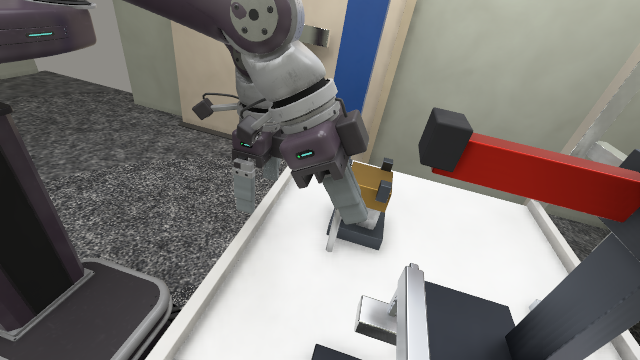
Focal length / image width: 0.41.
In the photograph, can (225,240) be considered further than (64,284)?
Yes

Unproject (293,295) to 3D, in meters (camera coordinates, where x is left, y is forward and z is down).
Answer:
(0.042, 0.446, 0.185)

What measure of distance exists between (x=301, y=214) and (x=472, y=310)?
354mm

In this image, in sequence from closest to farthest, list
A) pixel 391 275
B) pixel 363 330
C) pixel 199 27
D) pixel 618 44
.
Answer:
pixel 199 27, pixel 363 330, pixel 391 275, pixel 618 44

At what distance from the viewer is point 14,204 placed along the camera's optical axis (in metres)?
0.747

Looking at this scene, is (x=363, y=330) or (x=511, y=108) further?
(x=511, y=108)

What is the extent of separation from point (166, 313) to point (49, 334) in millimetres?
322

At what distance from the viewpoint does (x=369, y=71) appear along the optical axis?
3.798 feet

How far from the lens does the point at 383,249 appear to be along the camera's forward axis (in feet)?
1.842

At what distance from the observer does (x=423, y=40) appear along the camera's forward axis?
1.981 m

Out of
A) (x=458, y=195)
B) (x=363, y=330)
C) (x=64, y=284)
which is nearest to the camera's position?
(x=363, y=330)

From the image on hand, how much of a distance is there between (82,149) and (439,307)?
2.625 meters

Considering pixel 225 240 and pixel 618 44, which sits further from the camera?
pixel 618 44

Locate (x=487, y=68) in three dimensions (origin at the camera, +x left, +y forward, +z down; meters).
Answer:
(-1.186, 1.971, -0.789)

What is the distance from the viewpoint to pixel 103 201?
1.701 metres

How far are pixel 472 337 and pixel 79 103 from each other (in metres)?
3.582

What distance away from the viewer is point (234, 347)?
370 millimetres

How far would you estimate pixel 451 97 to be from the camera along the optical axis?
6.969ft

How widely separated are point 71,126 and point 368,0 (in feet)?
8.637

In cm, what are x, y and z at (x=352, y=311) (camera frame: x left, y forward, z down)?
(-5.1, 43.9, 20.7)

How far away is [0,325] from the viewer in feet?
2.703

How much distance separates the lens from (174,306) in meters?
1.155

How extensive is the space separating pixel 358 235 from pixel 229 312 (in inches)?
10.44
